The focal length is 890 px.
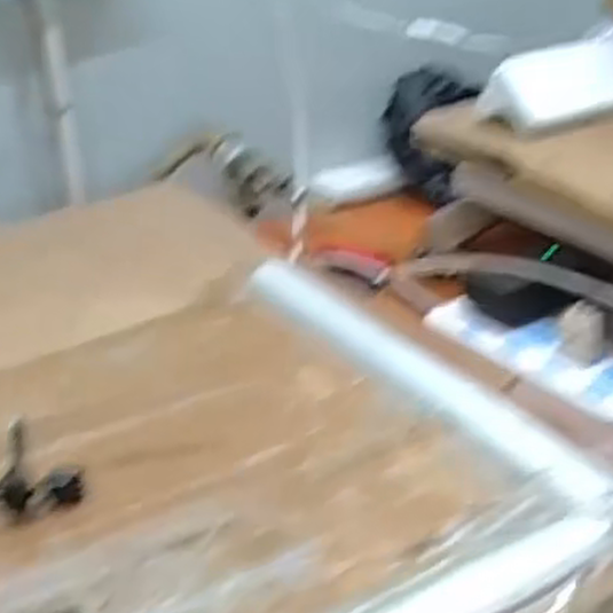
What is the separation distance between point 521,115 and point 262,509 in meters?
0.51

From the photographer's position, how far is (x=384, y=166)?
110.8cm

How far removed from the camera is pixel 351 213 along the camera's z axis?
3.434ft

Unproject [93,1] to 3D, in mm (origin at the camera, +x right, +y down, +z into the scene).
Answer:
(-229, -327, 959)

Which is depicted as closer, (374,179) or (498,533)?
(498,533)

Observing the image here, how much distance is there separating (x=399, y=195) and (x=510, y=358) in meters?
0.42

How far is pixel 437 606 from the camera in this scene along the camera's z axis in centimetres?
32.7

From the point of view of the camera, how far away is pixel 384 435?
0.43 metres

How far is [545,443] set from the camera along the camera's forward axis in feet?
1.33

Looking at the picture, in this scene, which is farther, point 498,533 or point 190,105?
point 190,105

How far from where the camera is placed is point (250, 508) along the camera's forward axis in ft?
1.31

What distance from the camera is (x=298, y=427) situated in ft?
1.48

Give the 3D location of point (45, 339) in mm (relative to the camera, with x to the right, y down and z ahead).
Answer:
(-177, 23, 599)

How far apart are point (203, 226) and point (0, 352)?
20.7 cm

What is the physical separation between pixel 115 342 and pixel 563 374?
1.097 feet

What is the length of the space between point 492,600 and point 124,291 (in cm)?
39.5

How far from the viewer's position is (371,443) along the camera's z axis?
1.417ft

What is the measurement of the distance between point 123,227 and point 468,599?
0.49 meters

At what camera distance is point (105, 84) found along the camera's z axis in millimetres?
1000

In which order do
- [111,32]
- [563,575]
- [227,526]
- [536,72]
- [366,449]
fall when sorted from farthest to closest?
[111,32] → [536,72] → [366,449] → [227,526] → [563,575]

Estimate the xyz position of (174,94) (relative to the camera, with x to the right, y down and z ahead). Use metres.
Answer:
(-0.161, -0.258, 1.090)

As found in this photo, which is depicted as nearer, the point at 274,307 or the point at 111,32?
the point at 274,307

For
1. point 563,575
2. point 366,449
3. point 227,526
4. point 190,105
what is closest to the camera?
point 563,575
